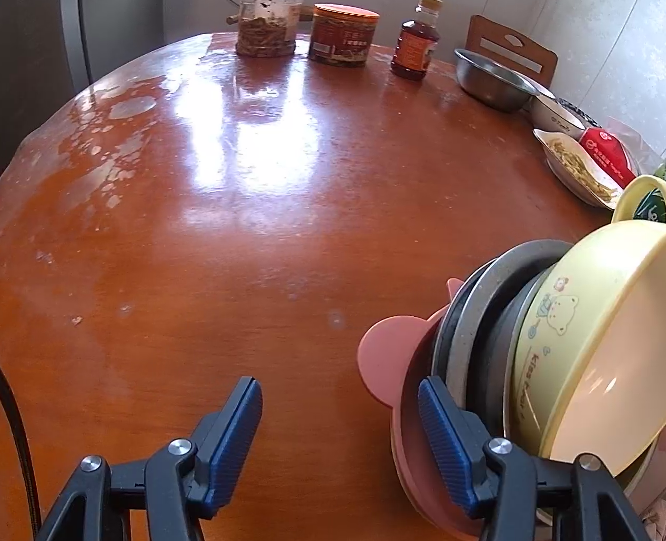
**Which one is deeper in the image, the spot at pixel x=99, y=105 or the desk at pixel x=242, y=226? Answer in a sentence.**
Between the desk at pixel x=242, y=226 and the spot at pixel x=99, y=105, the greater distance from the camera belongs to the spot at pixel x=99, y=105.

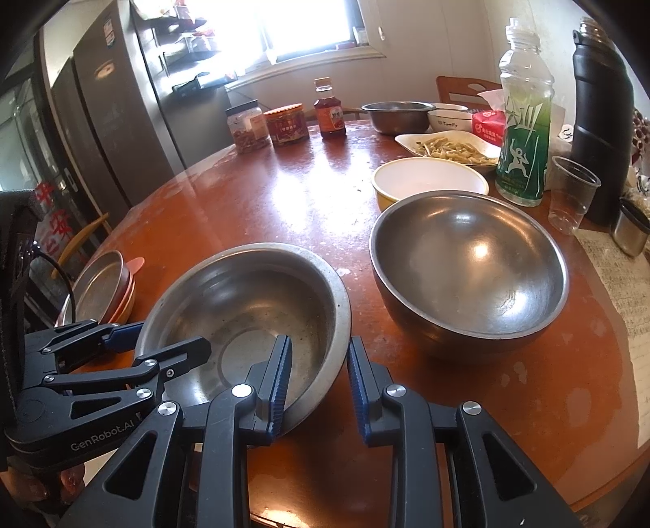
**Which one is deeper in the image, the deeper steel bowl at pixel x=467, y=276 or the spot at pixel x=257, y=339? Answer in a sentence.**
Between the spot at pixel x=257, y=339 and the deeper steel bowl at pixel x=467, y=276, the greater distance from the camera belongs to the spot at pixel x=257, y=339.

